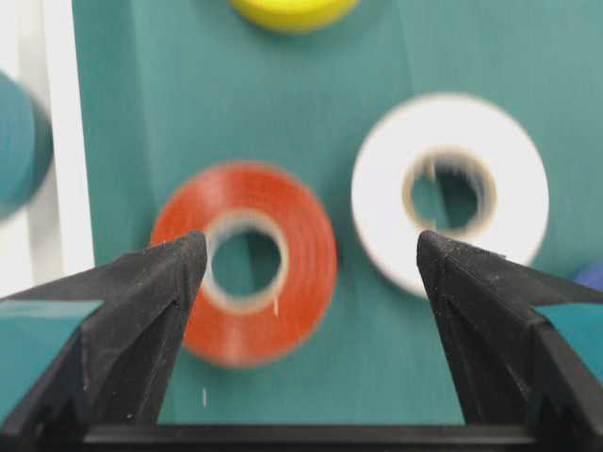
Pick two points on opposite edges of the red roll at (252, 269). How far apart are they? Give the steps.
Real size ≈ 7.9 cm
Edge pixels: (218, 165), (281, 356)
Apparent size = √((281 - 218)² + (356 - 165)²) = 201 px
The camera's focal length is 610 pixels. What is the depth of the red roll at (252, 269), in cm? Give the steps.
Depth = focal length × real size / apparent size = 610 × 7.9 / 201 = 24.0 cm
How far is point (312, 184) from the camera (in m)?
0.262
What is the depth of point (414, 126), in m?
0.243
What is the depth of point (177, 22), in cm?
27.7
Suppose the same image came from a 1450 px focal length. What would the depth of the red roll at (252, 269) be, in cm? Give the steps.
Depth = focal length × real size / apparent size = 1450 × 7.9 / 201 = 57.0 cm
